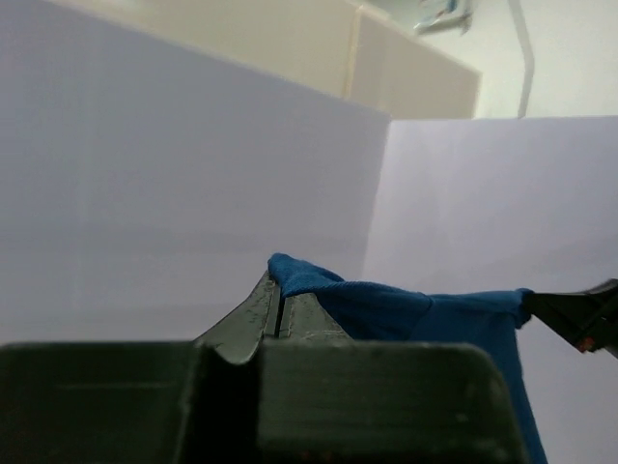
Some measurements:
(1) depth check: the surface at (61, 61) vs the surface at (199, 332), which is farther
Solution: The surface at (199, 332) is further.
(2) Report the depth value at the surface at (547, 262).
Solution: 87 cm.
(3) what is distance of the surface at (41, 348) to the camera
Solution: Roughly 3 cm.
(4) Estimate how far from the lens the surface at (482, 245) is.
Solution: The camera is 98 cm from the surface at (482, 245).
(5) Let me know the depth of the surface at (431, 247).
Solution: Its depth is about 108 cm.
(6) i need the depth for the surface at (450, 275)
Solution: Its depth is about 103 cm.
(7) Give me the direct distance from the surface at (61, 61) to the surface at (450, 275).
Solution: Just about 100 cm.
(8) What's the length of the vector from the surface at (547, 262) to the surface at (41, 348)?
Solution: approx 103 cm
